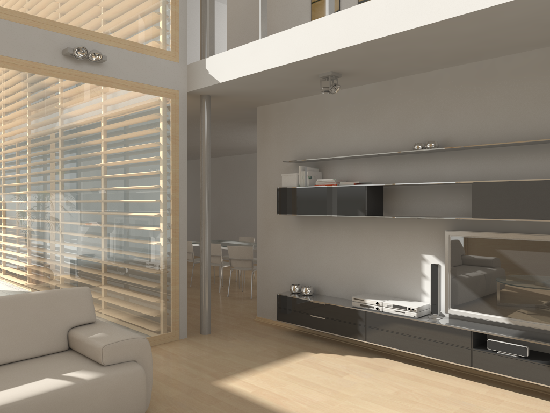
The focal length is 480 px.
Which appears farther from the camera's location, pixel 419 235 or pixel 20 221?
pixel 419 235

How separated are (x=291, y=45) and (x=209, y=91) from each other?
138 cm

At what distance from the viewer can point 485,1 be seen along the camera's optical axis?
2976mm

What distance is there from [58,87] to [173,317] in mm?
2546

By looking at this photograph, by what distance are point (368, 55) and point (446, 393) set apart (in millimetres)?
2767

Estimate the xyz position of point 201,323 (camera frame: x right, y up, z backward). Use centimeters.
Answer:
(-84, -132, -539)

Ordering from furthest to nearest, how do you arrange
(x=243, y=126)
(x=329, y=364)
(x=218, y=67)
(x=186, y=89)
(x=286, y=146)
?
(x=243, y=126) → (x=286, y=146) → (x=186, y=89) → (x=218, y=67) → (x=329, y=364)

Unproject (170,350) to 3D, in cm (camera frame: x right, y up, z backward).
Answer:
(-105, -145, -479)

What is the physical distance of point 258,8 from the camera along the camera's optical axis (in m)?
6.03

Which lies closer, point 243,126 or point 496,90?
point 496,90

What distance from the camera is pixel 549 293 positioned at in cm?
364

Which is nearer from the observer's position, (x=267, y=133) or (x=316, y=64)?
(x=316, y=64)

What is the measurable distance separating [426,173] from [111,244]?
3079 mm

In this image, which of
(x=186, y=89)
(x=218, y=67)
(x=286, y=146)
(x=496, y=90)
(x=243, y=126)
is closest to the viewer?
(x=496, y=90)

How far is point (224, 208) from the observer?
12478 millimetres

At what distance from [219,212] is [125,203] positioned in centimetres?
791

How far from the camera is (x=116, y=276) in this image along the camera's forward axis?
4.65 meters

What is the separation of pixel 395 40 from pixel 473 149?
124 cm

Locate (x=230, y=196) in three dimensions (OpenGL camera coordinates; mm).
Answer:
(-1145, 271, -12303)

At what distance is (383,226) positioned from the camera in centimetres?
476

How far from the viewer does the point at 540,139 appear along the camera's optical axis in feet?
12.3

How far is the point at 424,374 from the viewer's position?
4.14 meters

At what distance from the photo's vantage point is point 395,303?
4.41 meters
